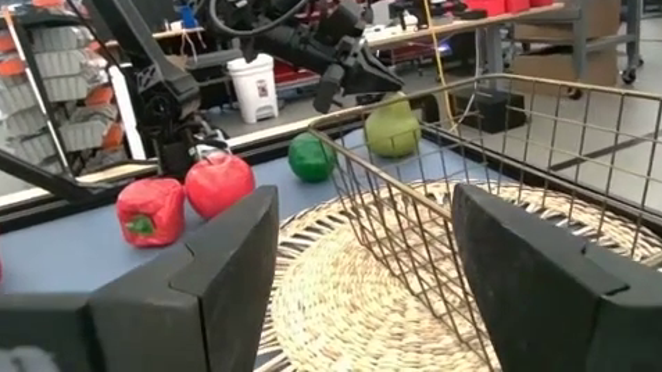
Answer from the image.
The gripper's remaining advance to be level with the red round fruit at pixel (218, 182) is three hundred forty-six millimetres.
Compared with the fingertips, the red round fruit at pixel (218, 182) sits off to the side by one hundred twenty-four millimetres to the left.
